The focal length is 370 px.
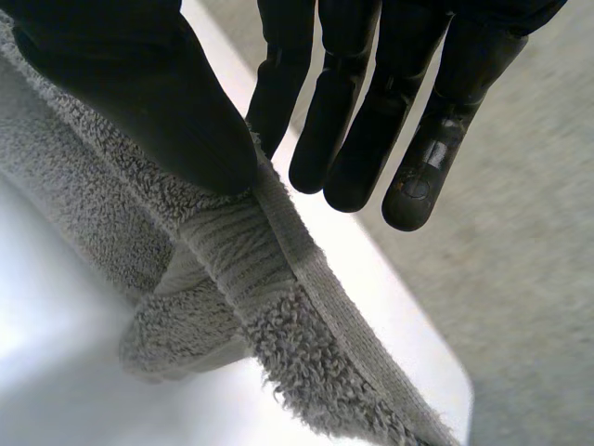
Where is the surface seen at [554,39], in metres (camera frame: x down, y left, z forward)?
(-0.274, -0.396, 0.551)

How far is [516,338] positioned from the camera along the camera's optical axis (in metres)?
0.665

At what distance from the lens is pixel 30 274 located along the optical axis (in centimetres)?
27.4

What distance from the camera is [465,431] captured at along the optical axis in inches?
23.83

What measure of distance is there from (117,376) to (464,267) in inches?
24.00

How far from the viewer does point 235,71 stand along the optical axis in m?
0.768

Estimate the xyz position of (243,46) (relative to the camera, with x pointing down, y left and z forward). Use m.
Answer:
(-0.391, 0.113, 0.824)

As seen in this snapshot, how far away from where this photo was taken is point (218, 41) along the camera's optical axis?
0.801 m

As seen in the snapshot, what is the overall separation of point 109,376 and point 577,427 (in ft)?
2.571

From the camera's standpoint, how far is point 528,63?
57.2 cm

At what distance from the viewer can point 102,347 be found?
0.286 meters

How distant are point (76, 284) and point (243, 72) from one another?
2.081ft

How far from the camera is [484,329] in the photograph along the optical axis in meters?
0.689

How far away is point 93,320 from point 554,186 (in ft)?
2.195

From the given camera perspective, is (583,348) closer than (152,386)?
No

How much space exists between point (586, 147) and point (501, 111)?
0.438ft

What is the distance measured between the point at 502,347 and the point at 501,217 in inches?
9.82

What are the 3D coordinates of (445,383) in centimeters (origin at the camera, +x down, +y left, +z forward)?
(28.7, -26.5, 63.7)

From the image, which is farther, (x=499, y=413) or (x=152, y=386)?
(x=499, y=413)

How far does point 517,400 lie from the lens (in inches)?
27.06

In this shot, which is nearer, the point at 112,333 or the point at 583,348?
the point at 112,333
